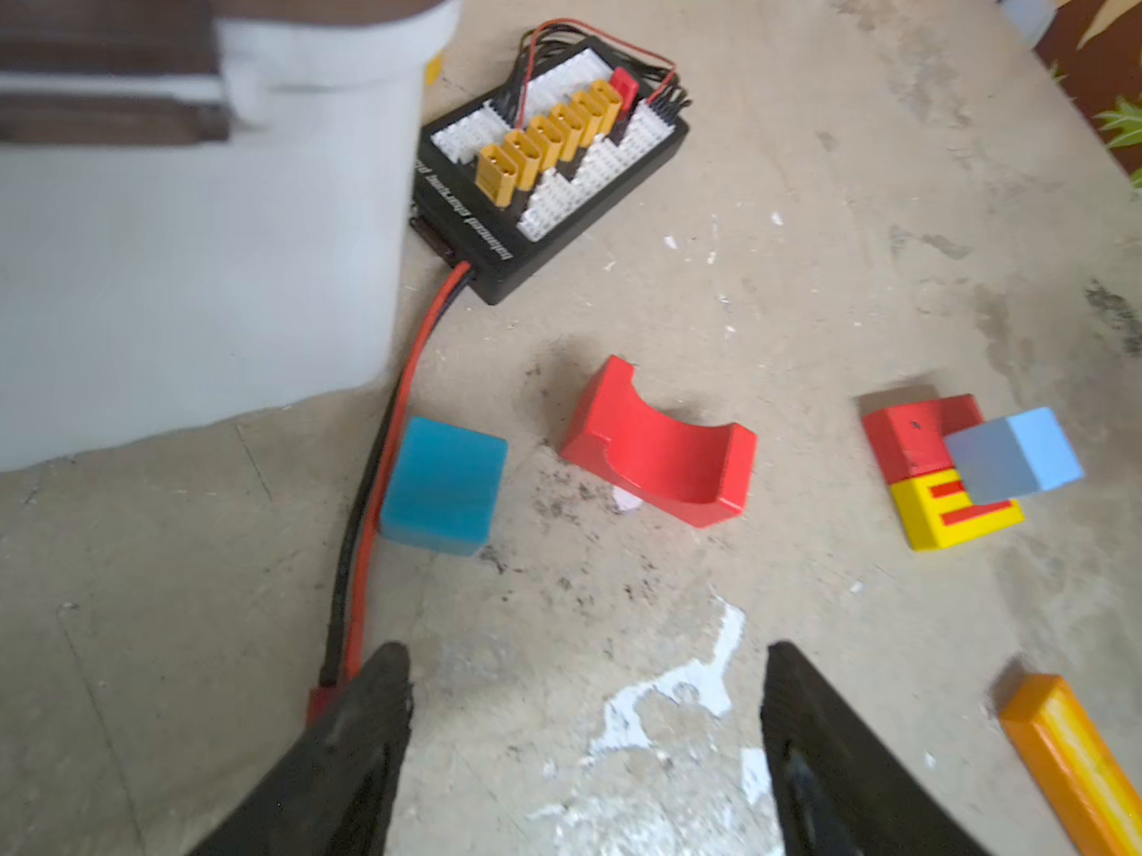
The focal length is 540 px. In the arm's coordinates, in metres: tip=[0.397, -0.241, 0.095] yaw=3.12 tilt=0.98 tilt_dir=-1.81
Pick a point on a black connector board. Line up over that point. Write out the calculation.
Black connector board: pixel (472, 233)
Where the gripper would land: (500, 679)
Error right in the picture: about -0.024 m
Error up in the picture: about 0.139 m
Picture right, in the arm's axes = (cos(yaw), sin(yaw)) = (cos(3.12), sin(3.12)) = (-1.000, 0.022)
Picture up, in the arm's axes = (-sin(yaw), cos(yaw)) = (-0.022, -1.000)
Move = error right * picture right + error up * picture up = -0.024 * (-1.000, 0.022) + 0.139 * (-0.022, -1.000) = (0.021, -0.140) m
New position = tip + move = (0.397, -0.241) + (0.021, -0.140) = (0.418, -0.381) m
Length of the move = sqrt(0.021^2 + (-0.140)^2) = 0.142 m
Already lined up (within 0.02 m)? 0.142 >= 0.02, so no
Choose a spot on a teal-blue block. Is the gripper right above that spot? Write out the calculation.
Teal-blue block: pixel (445, 479)
Where the gripper would land: (500, 679)
Error right in the picture: about -0.025 m
Error up in the picture: about 0.047 m
Picture right, in the arm's axes = (cos(yaw), sin(yaw)) = (cos(3.12), sin(3.12)) = (-1.000, 0.022)
Picture up, in the arm's axes = (-sin(yaw), cos(yaw)) = (-0.022, -1.000)
Move = error right * picture right + error up * picture up = -0.025 * (-1.000, 0.022) + 0.047 * (-0.022, -1.000) = (0.024, -0.048) m
New position = tip + move = (0.397, -0.241) + (0.024, -0.048) = (0.421, -0.289) m
Length of the move = sqrt(0.024^2 + (-0.048)^2) = 0.054 m
Lined up (within 0.02 m)? 0.054 >= 0.02, so no
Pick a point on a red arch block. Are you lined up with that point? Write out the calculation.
Red arch block: pixel (684, 465)
Where the gripper would land: (500, 679)
Error right in the picture: about 0.059 m
Error up in the picture: about 0.062 m
Picture right, in the arm's axes = (cos(yaw), sin(yaw)) = (cos(3.12), sin(3.12)) = (-1.000, 0.022)
Picture up, in the arm's axes = (-sin(yaw), cos(yaw)) = (-0.022, -1.000)
Move = error right * picture right + error up * picture up = 0.059 * (-1.000, 0.022) + 0.062 * (-0.022, -1.000) = (-0.060, -0.061) m
New position = tip + move = (0.397, -0.241) + (-0.060, -0.061) = (0.337, -0.302) m
Length of the move = sqrt((-0.060)^2 + (-0.061)^2) = 0.086 m
Lined up (within 0.02 m)? 0.086 >= 0.02, so no
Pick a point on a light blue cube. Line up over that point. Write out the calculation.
Light blue cube: pixel (1014, 455)
Where the gripper would land: (500, 679)
Error right in the picture: about 0.196 m
Error up in the picture: about 0.072 m
Picture right, in the arm's axes = (cos(yaw), sin(yaw)) = (cos(3.12), sin(3.12)) = (-1.000, 0.022)
Picture up, in the arm's axes = (-sin(yaw), cos(yaw)) = (-0.022, -1.000)
Move = error right * picture right + error up * picture up = 0.196 * (-1.000, 0.022) + 0.072 * (-0.022, -1.000) = (-0.198, -0.068) m
New position = tip + move = (0.397, -0.241) + (-0.198, -0.068) = (0.199, -0.309) m
Length of the move = sqrt((-0.198)^2 + (-0.068)^2) = 0.209 m
Already lined up (within 0.02 m)? 0.209 >= 0.02, so no
